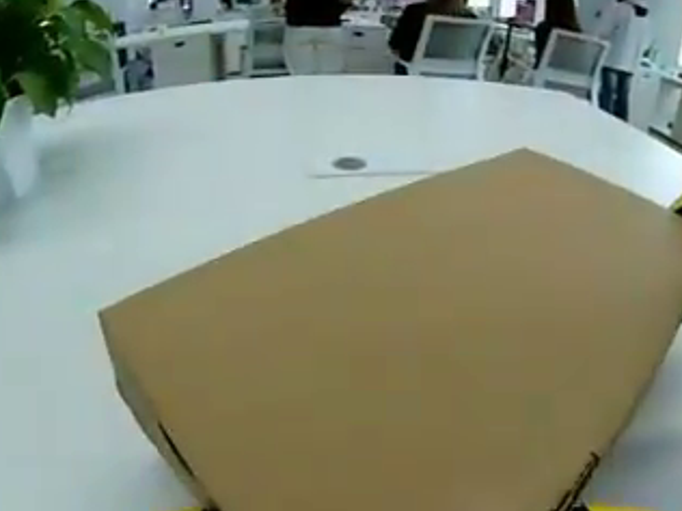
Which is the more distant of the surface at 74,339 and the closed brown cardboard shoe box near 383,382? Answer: The surface at 74,339.
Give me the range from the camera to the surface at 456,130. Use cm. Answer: 64.7 cm.
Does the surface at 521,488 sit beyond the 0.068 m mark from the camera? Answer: Yes.
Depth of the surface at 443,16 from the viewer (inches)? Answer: 88.8 in.
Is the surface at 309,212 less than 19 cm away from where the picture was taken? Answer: No.
